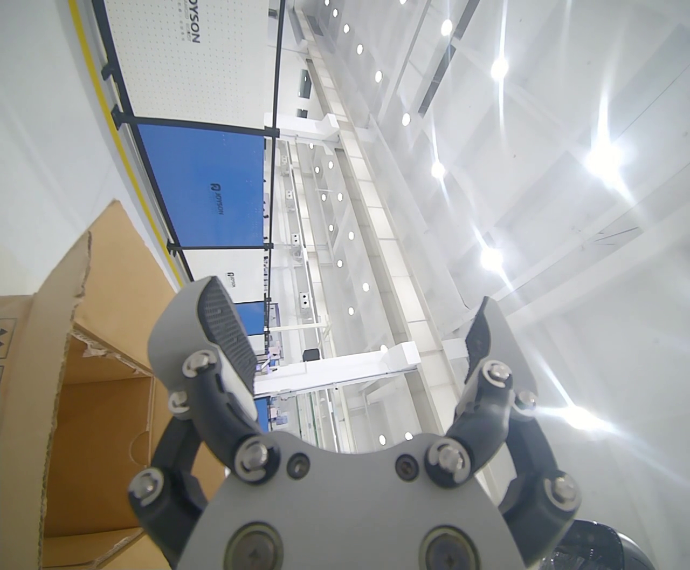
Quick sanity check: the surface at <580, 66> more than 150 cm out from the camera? yep
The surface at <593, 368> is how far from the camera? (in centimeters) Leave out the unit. 315
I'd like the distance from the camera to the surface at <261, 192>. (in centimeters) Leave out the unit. 250
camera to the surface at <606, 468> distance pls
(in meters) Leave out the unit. 2.88
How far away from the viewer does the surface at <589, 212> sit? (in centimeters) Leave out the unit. 321
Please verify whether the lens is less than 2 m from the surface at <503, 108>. nope
